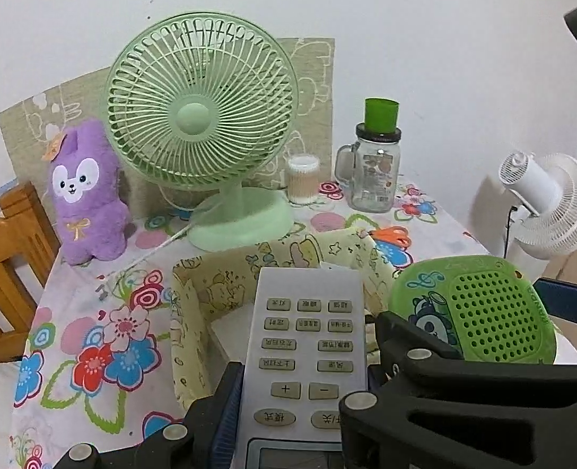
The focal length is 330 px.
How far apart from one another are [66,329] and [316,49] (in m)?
0.58

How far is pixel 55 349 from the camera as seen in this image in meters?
0.32

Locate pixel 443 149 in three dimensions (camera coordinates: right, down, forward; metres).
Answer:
(0.352, -0.209, 0.681)

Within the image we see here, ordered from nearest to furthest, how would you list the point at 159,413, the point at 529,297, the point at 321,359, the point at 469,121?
1. the point at 321,359
2. the point at 529,297
3. the point at 159,413
4. the point at 469,121

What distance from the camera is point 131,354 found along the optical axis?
1.056ft

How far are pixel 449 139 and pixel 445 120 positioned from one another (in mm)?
52

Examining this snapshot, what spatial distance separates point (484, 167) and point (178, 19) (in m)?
0.79

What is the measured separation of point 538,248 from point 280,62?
2.332ft

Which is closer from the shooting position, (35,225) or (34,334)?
(34,334)

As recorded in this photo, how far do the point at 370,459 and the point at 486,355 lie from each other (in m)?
0.08

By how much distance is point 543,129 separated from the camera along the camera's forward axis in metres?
0.72

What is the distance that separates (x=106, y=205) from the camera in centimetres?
44.5

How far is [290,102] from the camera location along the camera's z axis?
1.098 ft

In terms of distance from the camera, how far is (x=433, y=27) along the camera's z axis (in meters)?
0.51

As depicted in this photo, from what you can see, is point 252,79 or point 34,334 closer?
point 252,79

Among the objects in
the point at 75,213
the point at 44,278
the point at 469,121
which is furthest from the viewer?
the point at 469,121

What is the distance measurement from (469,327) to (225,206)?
0.42 meters

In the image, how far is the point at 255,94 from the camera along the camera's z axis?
1.001ft

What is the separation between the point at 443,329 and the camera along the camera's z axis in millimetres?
119

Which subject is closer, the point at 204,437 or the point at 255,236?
the point at 204,437

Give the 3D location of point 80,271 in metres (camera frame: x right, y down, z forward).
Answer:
(-0.337, 0.046, 0.449)

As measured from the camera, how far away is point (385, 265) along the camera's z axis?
0.28 m

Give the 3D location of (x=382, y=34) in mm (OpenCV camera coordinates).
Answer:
(164, -377, 503)
